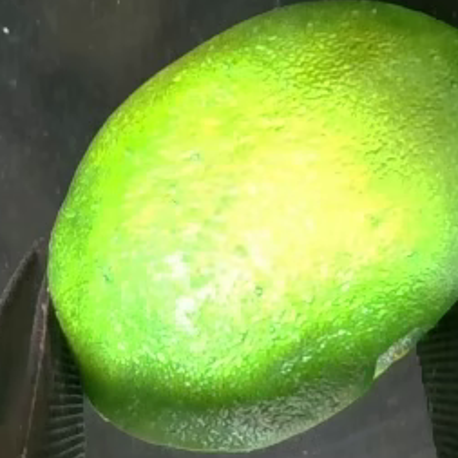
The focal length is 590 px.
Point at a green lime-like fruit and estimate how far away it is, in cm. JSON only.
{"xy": [274, 232], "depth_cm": 6.6}
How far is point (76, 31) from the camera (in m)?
0.108
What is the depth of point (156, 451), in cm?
18.0
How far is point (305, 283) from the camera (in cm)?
6.7
